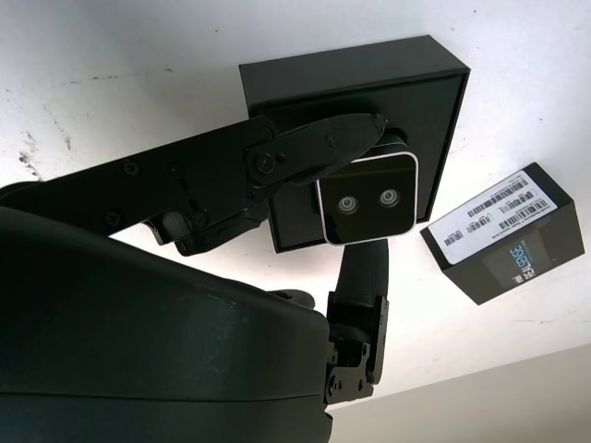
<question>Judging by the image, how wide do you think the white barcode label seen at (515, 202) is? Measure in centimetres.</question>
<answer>3.2 cm.</answer>
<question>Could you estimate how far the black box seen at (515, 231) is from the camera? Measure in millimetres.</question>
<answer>235 mm.</answer>
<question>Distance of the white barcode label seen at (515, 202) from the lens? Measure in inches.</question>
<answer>9.4 in.</answer>
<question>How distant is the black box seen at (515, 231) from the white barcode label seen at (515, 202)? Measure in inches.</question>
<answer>0.8 in.</answer>
